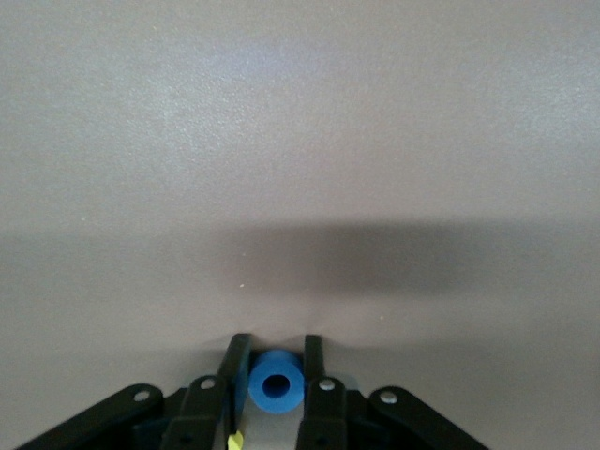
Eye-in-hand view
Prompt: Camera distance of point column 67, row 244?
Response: The depth is 154 millimetres.

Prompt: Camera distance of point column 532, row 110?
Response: The depth is 145 millimetres.

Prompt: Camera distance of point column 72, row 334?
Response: The depth is 159 millimetres.

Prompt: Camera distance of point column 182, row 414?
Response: The depth is 101 millimetres.

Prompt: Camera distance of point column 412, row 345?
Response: The depth is 158 millimetres.

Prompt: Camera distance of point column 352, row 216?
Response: The depth is 151 millimetres.

